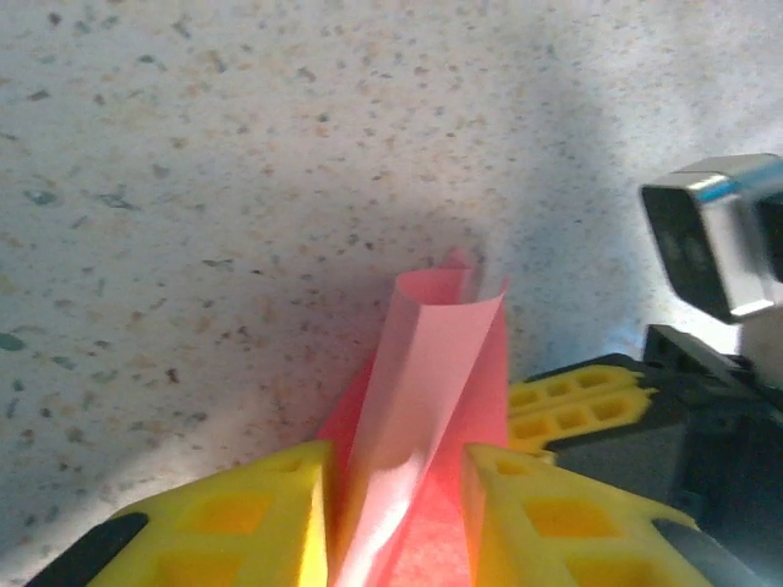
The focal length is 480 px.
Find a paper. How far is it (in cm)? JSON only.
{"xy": [431, 394], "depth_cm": 10.0}
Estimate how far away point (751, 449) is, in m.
0.127
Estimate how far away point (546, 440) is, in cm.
13.5
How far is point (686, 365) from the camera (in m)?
0.160
